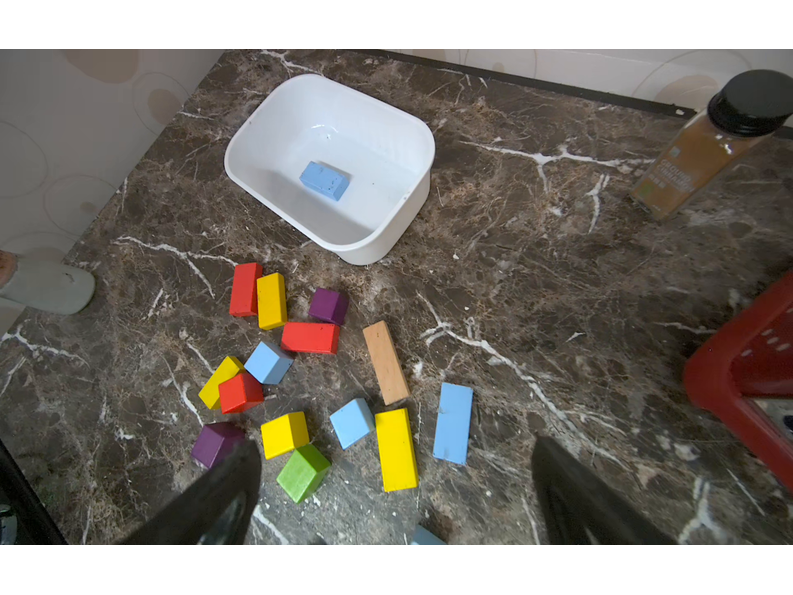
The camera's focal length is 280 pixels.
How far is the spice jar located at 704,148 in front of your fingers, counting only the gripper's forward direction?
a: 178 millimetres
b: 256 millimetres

a: 178 millimetres

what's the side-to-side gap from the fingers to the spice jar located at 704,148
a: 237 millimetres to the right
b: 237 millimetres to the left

a: 237 millimetres to the right

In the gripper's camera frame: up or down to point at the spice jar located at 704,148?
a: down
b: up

b: up

